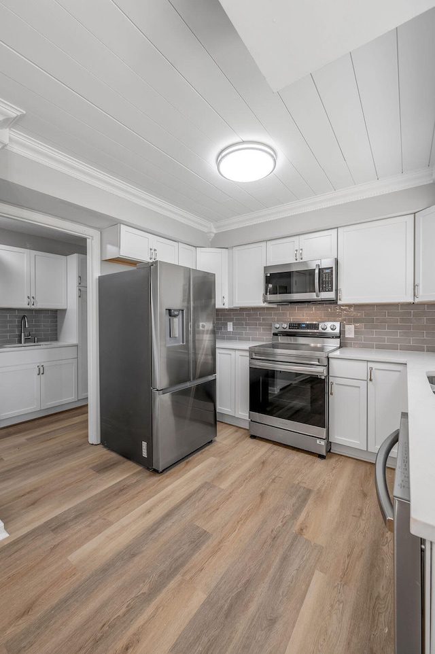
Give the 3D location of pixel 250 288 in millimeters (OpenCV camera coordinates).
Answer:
(403, -470, 3547)

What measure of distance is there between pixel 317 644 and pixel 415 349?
2384mm

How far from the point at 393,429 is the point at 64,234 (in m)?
4.36

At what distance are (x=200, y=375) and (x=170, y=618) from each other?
171 cm

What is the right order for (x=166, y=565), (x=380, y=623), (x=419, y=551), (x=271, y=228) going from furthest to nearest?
(x=271, y=228) → (x=166, y=565) → (x=380, y=623) → (x=419, y=551)

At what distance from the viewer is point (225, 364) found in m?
3.40

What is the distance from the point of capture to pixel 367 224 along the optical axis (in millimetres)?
2715

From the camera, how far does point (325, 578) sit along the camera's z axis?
1434 millimetres

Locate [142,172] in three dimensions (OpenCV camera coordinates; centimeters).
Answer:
(-62, -127, 238)

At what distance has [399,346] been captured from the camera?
110 inches

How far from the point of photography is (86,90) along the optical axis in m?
1.52

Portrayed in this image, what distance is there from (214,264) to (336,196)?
158cm

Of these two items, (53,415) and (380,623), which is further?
(53,415)

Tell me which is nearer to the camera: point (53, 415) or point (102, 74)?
point (102, 74)

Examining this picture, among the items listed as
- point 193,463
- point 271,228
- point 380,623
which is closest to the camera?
point 380,623

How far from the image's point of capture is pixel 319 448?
262 cm

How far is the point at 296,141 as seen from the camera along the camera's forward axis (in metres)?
1.96

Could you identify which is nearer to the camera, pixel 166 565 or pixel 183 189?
pixel 166 565

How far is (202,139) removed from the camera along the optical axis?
1940 mm

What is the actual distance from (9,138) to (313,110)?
6.25 ft

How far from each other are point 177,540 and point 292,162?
2679mm

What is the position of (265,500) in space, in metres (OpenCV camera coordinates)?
(0.34, 1.22, 2.03)

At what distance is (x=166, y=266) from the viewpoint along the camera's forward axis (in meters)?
2.38
